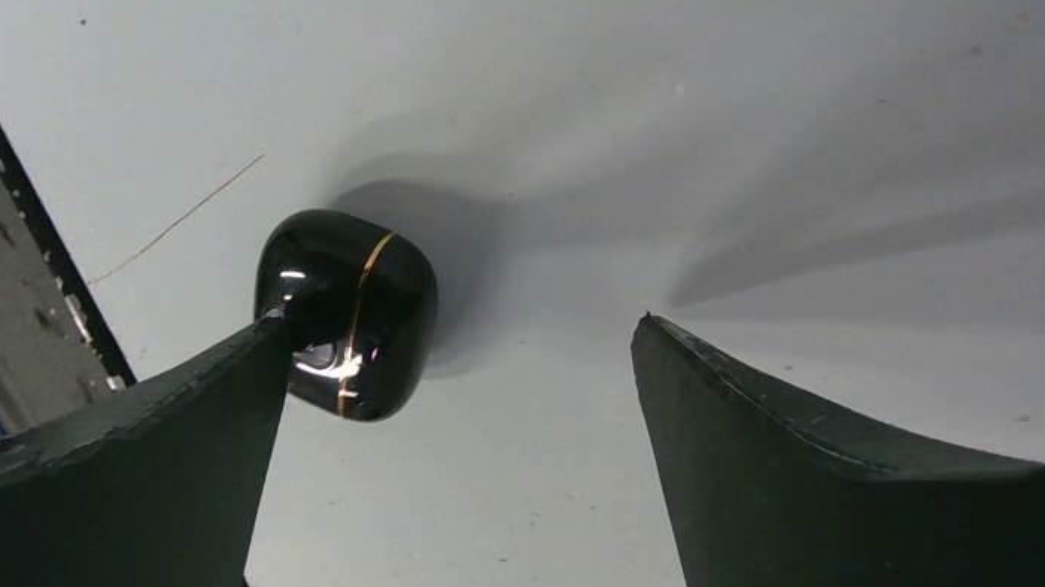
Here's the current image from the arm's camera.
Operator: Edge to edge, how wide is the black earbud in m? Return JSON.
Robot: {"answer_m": 0.042}
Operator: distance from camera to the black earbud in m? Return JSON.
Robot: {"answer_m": 0.142}
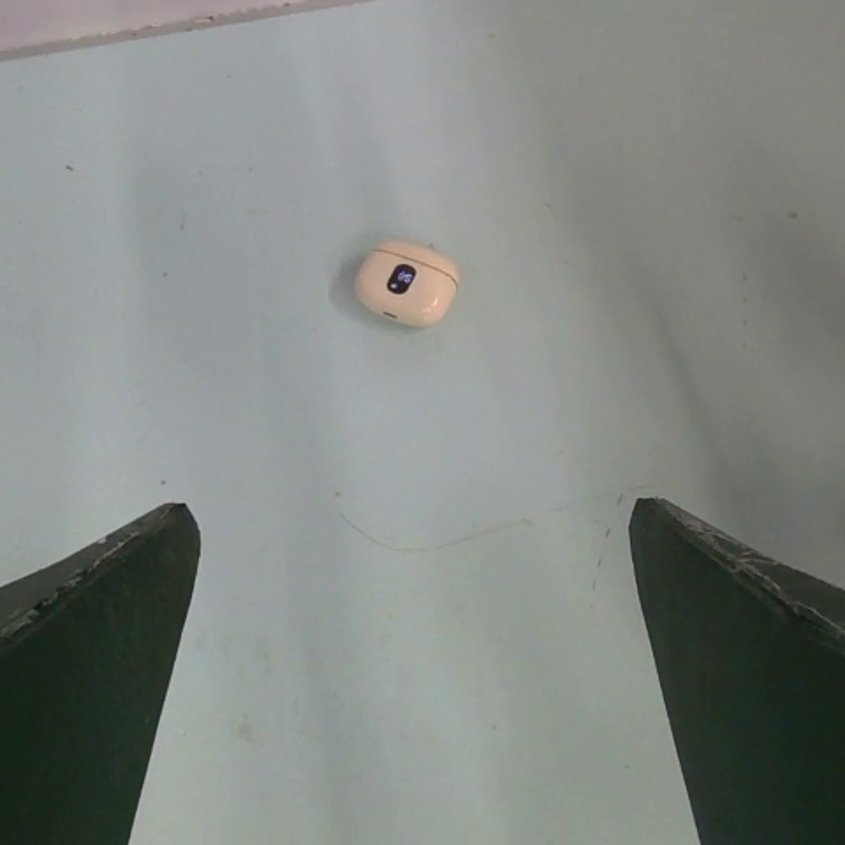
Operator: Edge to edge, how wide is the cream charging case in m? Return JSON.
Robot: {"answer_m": 0.051}
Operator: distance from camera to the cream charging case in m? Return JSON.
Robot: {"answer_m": 0.408}
